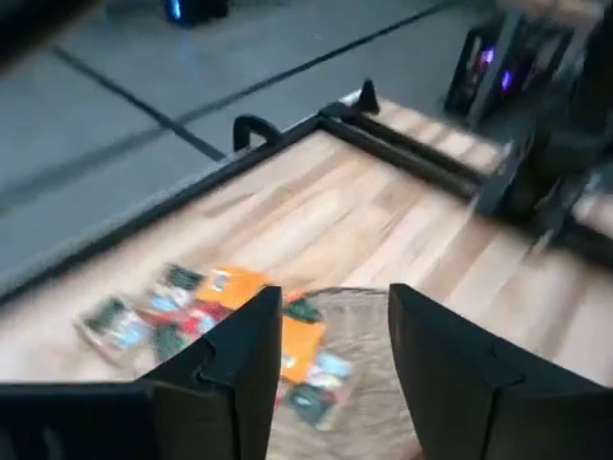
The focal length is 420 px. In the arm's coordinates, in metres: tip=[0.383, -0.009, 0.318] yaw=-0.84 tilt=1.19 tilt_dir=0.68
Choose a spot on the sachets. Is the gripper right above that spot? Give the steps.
Sachets: pixel (208, 313)
Going straight down, the gripper lands: below the picture
Offset right in the picture ~ -0.074 m
Offset up in the picture ~ 0.217 m
Picture right, in the arm's axes = (cos(yaw), sin(yaw)) = (cos(-0.84), sin(-0.84)) = (0.667, -0.745)
Picture up, in the arm's axes = (-sin(yaw), cos(yaw)) = (0.745, 0.667)
Move = offset right * picture right + offset up * picture up = -0.074 * (0.667, -0.745) + 0.217 * (0.745, 0.667) = (0.112, 0.200) m
Goal = tip + move = (0.383, -0.009) + (0.112, 0.200) = (0.495, 0.191) m
Length of the move = sqrt(0.112**2 + 0.200**2) = 0.229 m
Lined up (within 0.02 m)? 0.229 >= 0.02, so no
